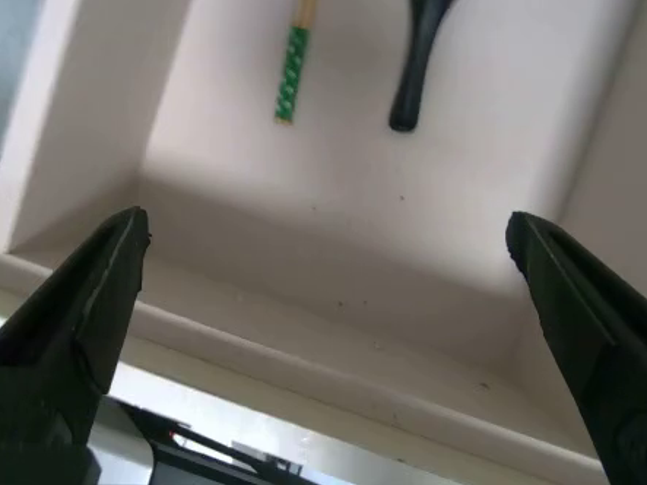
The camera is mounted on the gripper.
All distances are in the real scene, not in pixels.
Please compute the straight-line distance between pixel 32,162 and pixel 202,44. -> About 18.1 cm.
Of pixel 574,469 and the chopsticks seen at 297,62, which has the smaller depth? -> Pixel 574,469.
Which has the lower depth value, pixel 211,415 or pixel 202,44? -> Pixel 211,415.
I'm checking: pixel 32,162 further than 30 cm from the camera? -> No.
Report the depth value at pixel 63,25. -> About 23.1 cm.
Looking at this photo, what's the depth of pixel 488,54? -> About 38.0 cm.
